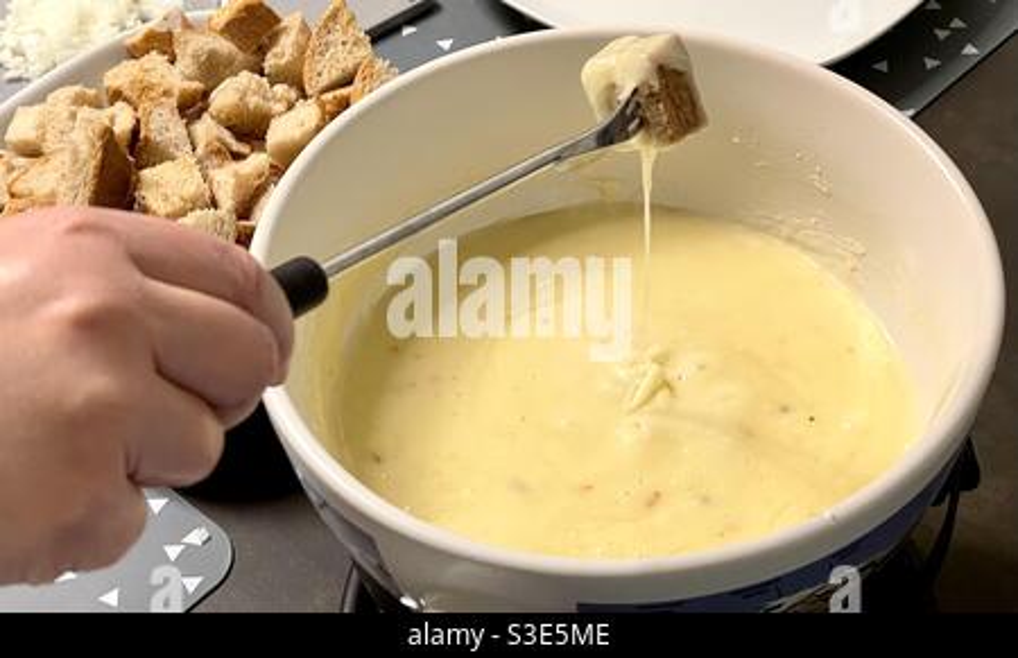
the fondue fork depth estimate (millimeters) ... 592
